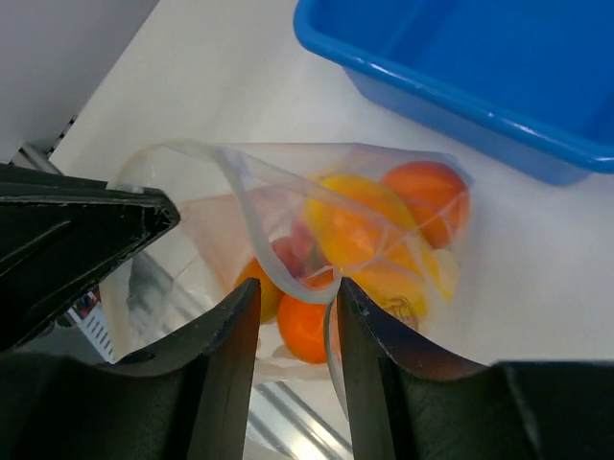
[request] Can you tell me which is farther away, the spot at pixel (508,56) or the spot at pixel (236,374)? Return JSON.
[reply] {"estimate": "spot at pixel (508,56)"}
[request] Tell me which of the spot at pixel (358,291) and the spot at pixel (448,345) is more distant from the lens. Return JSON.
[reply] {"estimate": "spot at pixel (448,345)"}
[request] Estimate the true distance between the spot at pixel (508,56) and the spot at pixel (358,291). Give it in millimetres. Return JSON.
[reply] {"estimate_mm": 383}
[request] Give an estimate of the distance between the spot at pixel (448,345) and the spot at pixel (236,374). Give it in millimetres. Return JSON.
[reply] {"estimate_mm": 292}
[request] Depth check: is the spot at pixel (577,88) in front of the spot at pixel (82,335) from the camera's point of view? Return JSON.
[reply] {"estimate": true}
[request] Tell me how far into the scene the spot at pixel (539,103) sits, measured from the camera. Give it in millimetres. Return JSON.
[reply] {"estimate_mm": 362}
